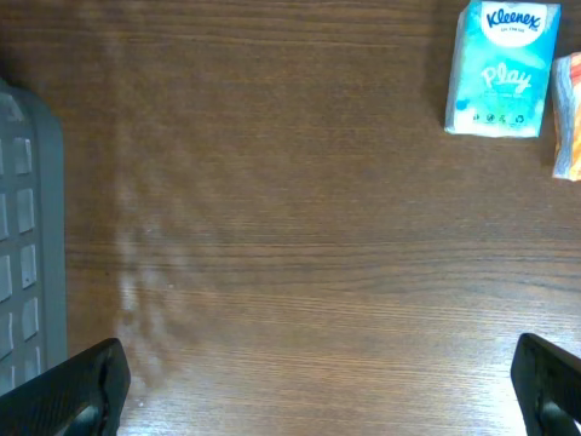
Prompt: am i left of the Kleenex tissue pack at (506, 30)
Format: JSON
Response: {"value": true}

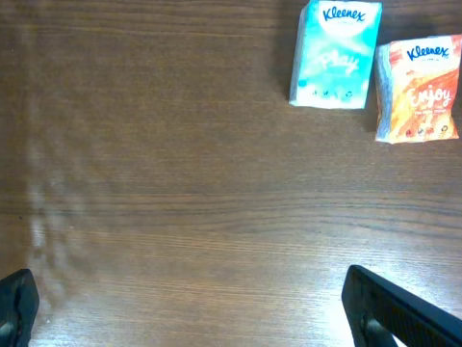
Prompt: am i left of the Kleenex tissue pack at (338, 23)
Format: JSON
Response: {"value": true}

